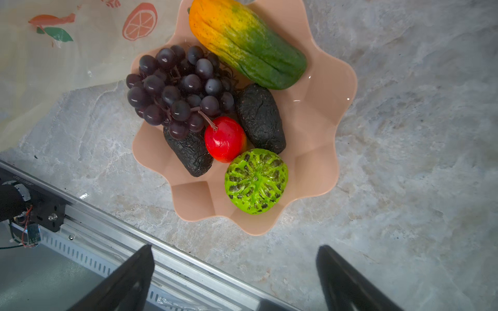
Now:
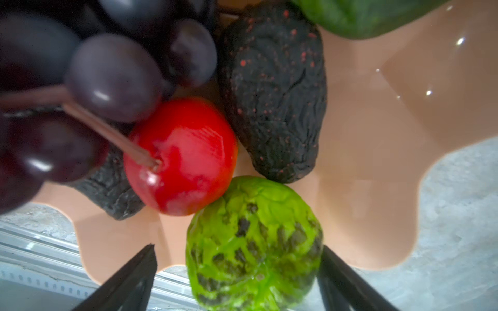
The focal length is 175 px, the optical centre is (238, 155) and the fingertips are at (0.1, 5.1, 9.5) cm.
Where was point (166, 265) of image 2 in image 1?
[211, 211]
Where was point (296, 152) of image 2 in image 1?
[269, 133]
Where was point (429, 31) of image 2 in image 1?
[312, 83]
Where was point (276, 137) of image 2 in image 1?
[258, 126]
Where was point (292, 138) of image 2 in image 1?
[265, 126]
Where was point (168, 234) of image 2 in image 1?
[213, 195]
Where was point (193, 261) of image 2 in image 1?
[227, 173]
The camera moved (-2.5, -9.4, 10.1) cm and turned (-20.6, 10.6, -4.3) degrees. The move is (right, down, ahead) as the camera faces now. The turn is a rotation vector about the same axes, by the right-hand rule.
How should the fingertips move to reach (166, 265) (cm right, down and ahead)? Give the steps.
Match in image 1: (211, 211)
Lens distortion: small
Without the rotation = (211, 211) rotated by (20.6, -10.6, 4.3) degrees = (176, 144)
Shift in y = 144 − 265 = -121 px
Pixels from centre = 144 − 155 = -11 px
Depth = (focal length × move down − pixels from centre × move ahead) / shift = (175 × (-9.4) − (-11) × 10.1) / (-121) = (-1645 − (-111.1)) / (-121) = -1533.9 / (-121) = 12.7 cm
Right of the camera ≈ -5.1 cm
Down from the camera ≈ 7.5 cm
Offset = (right, down, depth) − fingertips = (-5.1, 7.5, 12.7) − (0.1, 5.1, 9.5) = (-5.2, 2.4, 3.2) cm
Would the fingertips close on that exact spot? no
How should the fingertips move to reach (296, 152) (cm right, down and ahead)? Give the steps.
Match in image 1: (269, 133)
Lens distortion: small
Without the rotation = (269, 133) rotated by (20.6, -10.6, 4.3) degrees = (242, 65)
Shift in y = 65 − 152 = -87 px
Pixels from centre = 65 − 155 = -90 px
Depth = (focal length × move down − pixels from centre × move ahead) / shift = (175 × (-9.4) − (-90) × 10.1) / (-87) = (-1645 − (-909)) / (-87) = -736 / (-87) = 8.5 cm
Right of the camera = (x − centre x) × depth / focal length = (296 − 238) × 8.5 / 175 = 2.8 cm
Down from the camera = (y − centre y) × depth / focal length = (152 − 155) × 8.5 / 175 = -0.1 cm
Offset = (right, down, depth) − fingertips = (2.8, -0.1, 8.5) − (0.1, 5.1, 9.5) = (2.7, -5.2, -1.0) cm
Would the fingertips close on that exact spot? no
